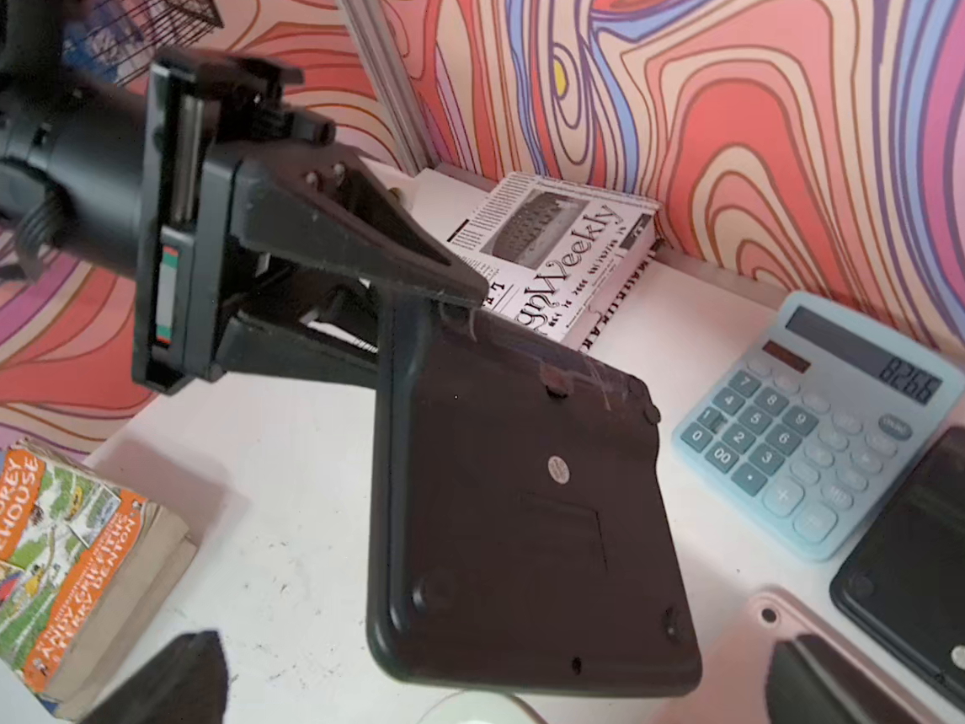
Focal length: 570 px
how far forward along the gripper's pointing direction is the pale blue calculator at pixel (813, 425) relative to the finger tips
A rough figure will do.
253mm

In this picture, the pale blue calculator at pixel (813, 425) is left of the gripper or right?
right

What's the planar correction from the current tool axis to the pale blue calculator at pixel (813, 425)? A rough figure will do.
right 200mm, down 124mm

